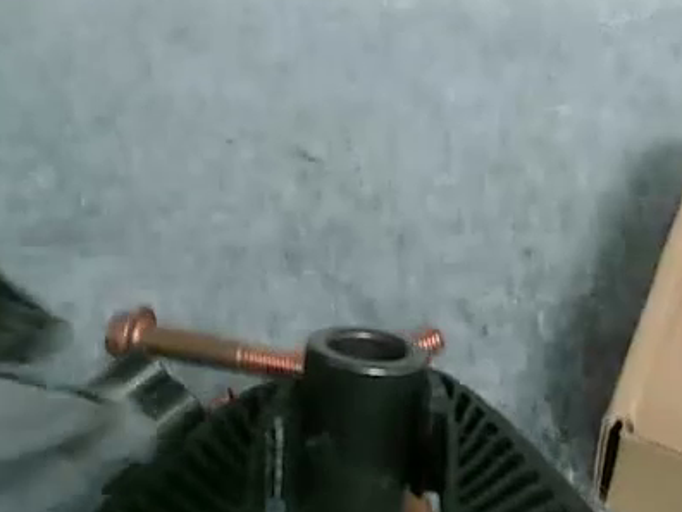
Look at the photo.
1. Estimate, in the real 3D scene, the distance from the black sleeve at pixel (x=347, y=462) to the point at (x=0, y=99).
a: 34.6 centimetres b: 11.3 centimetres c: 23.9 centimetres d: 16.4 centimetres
a
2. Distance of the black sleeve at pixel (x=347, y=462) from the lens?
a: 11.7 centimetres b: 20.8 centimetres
a
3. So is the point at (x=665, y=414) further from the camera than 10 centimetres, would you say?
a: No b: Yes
b
